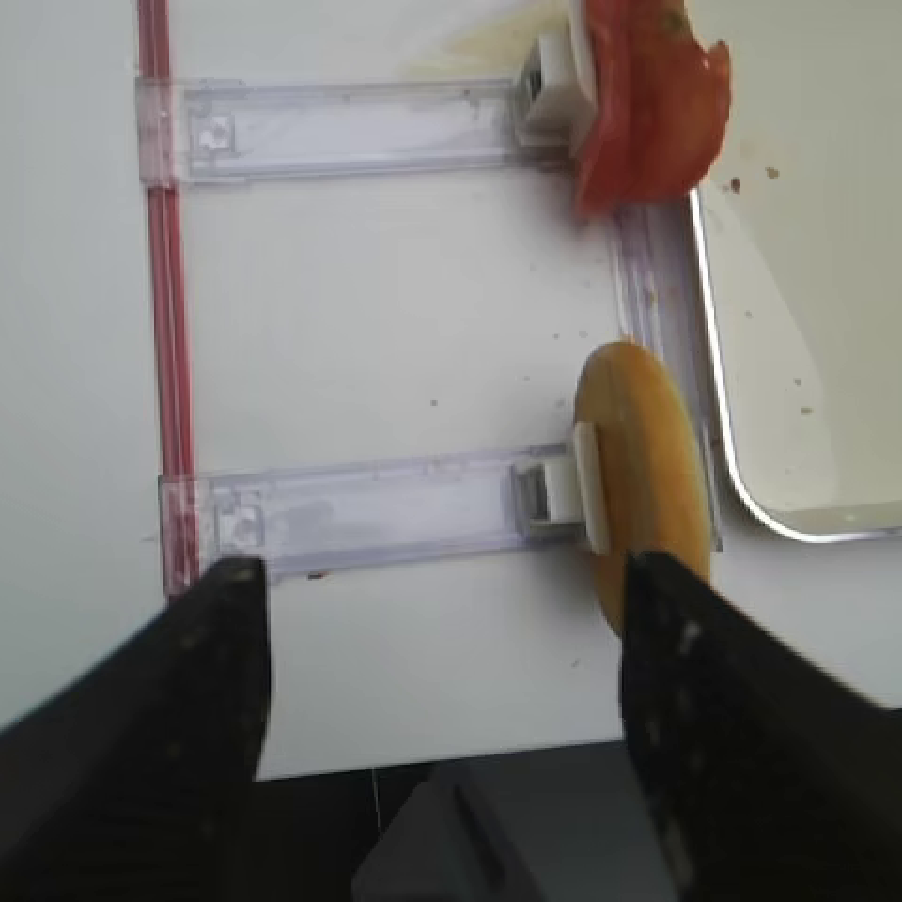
Distance between end-effector fingertips and the red tomato slice, in centimeters? Digits only. -> 21.4
